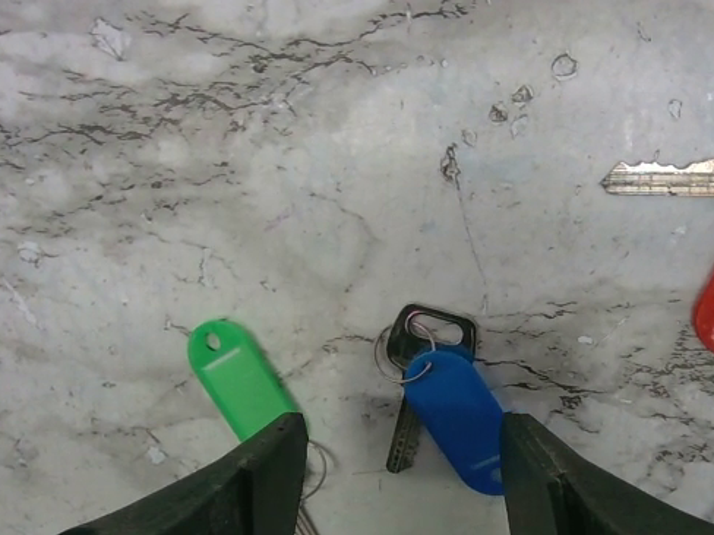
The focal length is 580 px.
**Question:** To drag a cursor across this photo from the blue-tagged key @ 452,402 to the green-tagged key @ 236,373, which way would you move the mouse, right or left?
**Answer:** left

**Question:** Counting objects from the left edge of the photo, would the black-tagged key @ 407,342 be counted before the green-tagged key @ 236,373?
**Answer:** no

